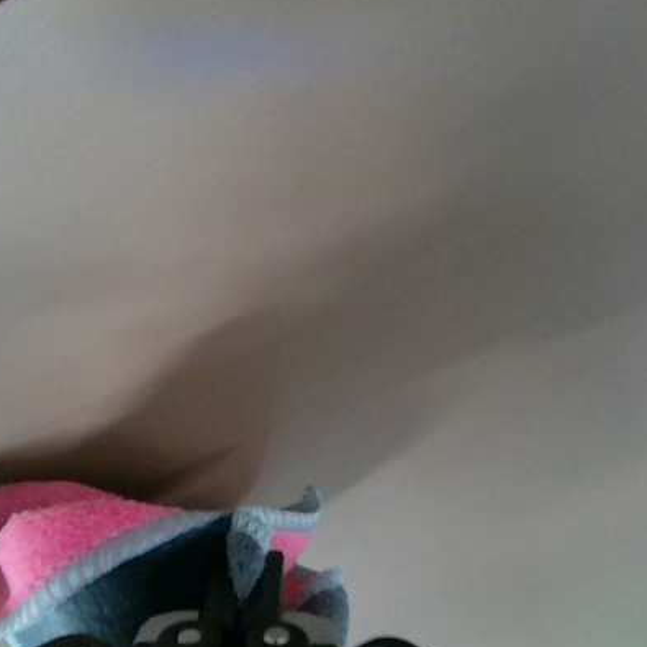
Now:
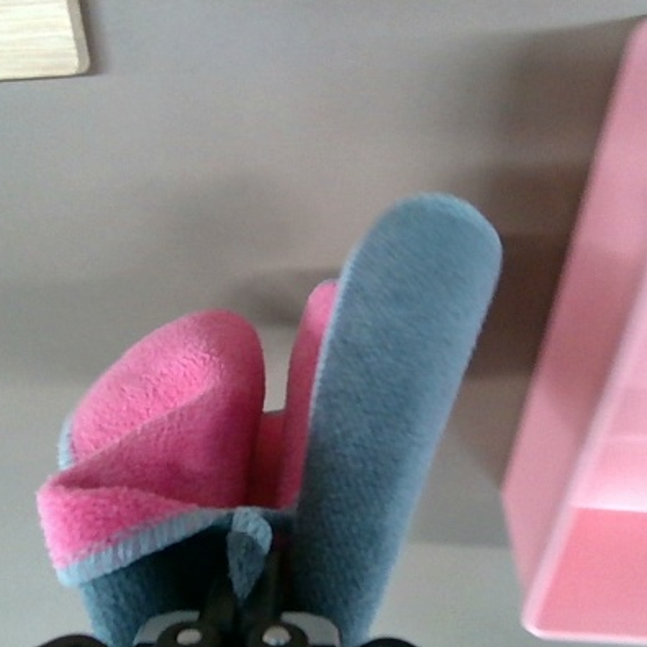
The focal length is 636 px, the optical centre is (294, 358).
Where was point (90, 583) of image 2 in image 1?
moved
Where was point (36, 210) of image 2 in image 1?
[125, 234]
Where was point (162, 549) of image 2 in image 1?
moved
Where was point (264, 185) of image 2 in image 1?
[507, 1]
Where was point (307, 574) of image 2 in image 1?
moved
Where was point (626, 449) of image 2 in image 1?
out of view
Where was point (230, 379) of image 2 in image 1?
moved
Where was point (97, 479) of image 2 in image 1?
moved
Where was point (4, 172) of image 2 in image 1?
[47, 192]
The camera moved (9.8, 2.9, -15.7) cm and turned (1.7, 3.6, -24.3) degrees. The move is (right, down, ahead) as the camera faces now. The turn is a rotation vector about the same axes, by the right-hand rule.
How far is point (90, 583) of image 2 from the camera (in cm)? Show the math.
Match in image 1: it moved, so can't triangulate
Estimated depth ≈ 14.1 cm
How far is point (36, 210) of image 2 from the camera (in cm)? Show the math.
Match in image 1: (125, 234)
Lens distortion: small
With the camera's turn undone = (125, 234) rotated by (-1.7, -3.6, 24.3) degrees = (147, 184)
Disparity in x = 147 − 36 = 111 px
Pixels from centre = 147 − 294 = -147 px
Depth = (focal length × move right − pixels from centre × move ahead) / disparity = (636 × 9.8 − (-147) × (-15.7)) / 111 = (6232.8 − 2307.9) / 111 = 3924.9 / 111 = 35.4 cm
